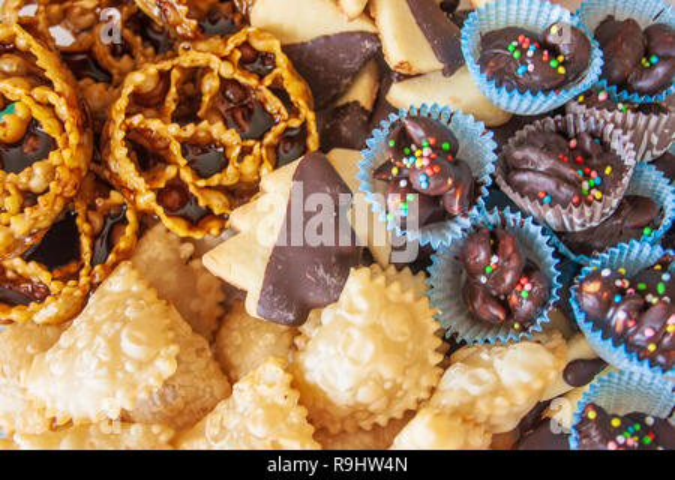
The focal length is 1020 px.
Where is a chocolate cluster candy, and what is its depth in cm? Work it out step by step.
Position in the image: (563, 167)
Opposite edges: (501, 161), (624, 173)
Size in the image = √((624 − 501)² + (173 − 161)²) = 124 px
Real size ≈ 4.1 cm
Depth = focal length × real size ÷ size in the image = 1020 × 4.1 ÷ 124 = 33.7 cm
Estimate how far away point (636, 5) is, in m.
0.365
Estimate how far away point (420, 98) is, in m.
0.362
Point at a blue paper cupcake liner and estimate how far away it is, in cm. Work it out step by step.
Position in the image: (467, 152)
Opposite edges: (374, 210), (488, 131)
Size in the image = √((488 − 374)² + (210 − 131)²) = 139 px
Real size ≈ 4.7 cm
Depth = focal length × real size ÷ size in the image = 1020 × 4.7 ÷ 139 = 34.5 cm
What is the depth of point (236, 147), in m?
0.352
